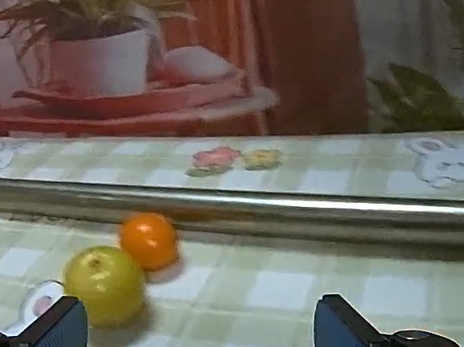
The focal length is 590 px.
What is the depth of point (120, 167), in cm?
53.3
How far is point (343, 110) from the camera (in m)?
0.708
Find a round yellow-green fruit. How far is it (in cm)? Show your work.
Pixel: (102, 274)
Opposite edges: (81, 251), (132, 319)
Size in the image = sqrt((132 - 81)**2 + (319 - 251)**2) = 85 px
Physical size ~ 4.9 cm
Depth = focal length * physical size / size in the image = 590 * 4.9 / 85 = 34.0 cm
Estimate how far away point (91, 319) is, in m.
0.322
